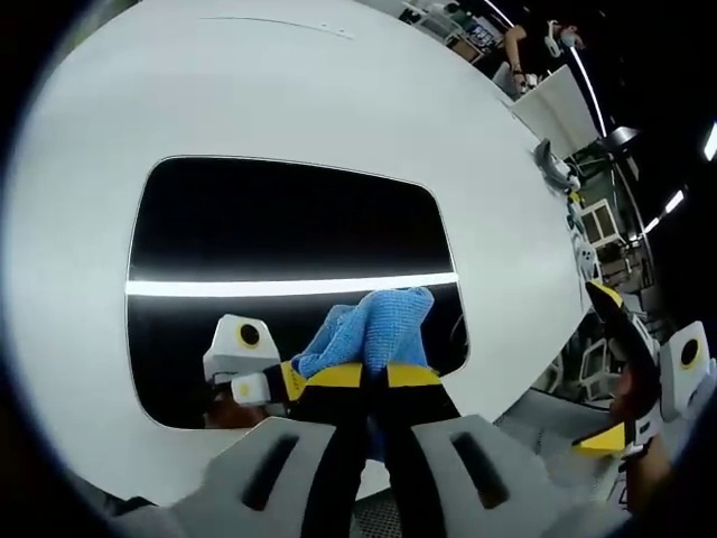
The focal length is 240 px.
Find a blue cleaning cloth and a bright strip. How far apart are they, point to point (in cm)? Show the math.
Blue cleaning cloth: at (376, 331), depth ≈ 11.5 cm
Bright strip: at (275, 288), depth ≈ 12.4 cm
Gap across the image ≈ 5.9 cm
Depth gap = 12.4 - 11.5 = 0.9 cm
Straight-line distance = sqrt(gap across the image^2 + depth gap^2) = sqrt(5.9^2 + 0.9^2) = 6.0 cm
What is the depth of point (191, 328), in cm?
9.5
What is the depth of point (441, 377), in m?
0.160
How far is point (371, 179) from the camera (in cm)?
18.2
